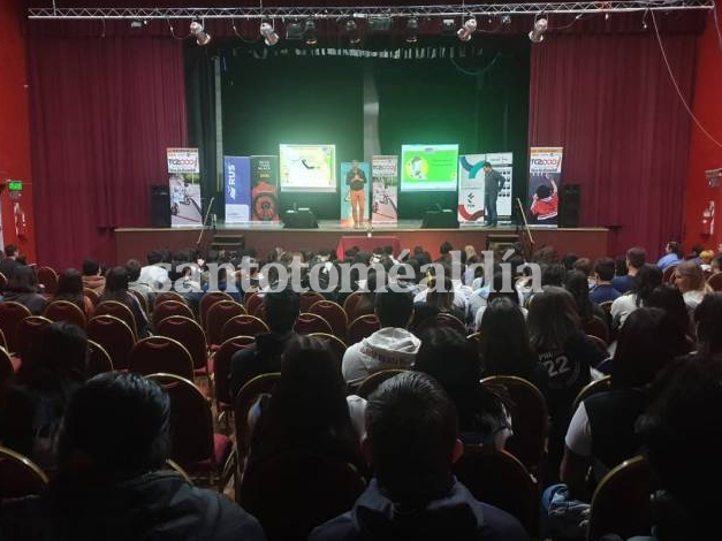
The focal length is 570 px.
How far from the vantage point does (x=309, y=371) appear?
1.89 m

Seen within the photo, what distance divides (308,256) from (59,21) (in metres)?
7.90

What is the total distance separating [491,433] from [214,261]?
7184 millimetres

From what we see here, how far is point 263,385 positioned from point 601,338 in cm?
243

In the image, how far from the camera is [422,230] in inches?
459

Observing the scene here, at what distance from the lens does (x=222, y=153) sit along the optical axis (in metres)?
14.3

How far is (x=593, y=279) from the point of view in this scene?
6992 millimetres

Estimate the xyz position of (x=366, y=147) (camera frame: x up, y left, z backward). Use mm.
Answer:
(3222, -147, -14900)

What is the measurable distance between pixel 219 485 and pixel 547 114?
454 inches

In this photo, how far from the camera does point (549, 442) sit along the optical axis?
2.80 m

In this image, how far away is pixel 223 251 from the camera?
10879mm

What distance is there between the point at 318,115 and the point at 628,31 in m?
7.34

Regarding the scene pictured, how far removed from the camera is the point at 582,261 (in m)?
5.81

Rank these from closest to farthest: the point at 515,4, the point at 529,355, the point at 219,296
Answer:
the point at 529,355, the point at 219,296, the point at 515,4

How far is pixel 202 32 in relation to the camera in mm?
10379

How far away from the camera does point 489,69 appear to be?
13854 mm

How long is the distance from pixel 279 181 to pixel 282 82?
281 cm

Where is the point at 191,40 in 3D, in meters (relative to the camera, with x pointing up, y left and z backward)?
(5.00, 3.68, -12.23)

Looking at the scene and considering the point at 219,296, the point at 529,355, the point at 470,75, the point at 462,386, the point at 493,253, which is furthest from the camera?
the point at 470,75

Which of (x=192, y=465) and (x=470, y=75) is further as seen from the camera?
(x=470, y=75)

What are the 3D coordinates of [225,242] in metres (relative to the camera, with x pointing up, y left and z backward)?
(0.58, 2.82, -11.68)

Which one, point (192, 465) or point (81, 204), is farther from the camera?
point (81, 204)

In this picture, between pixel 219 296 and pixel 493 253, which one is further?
pixel 493 253
